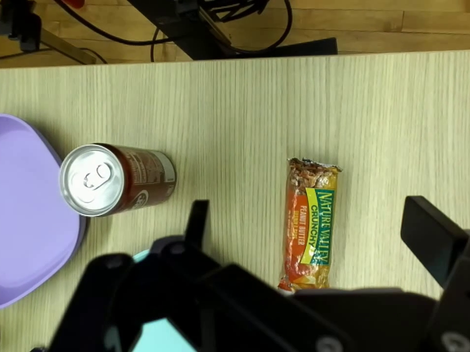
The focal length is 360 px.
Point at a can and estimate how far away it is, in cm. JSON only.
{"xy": [117, 179], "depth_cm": 26.4}
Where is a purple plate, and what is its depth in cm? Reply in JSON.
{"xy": [4, 228], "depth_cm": 40.0}
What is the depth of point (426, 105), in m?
0.316
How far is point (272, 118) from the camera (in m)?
0.343
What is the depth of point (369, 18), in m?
1.011
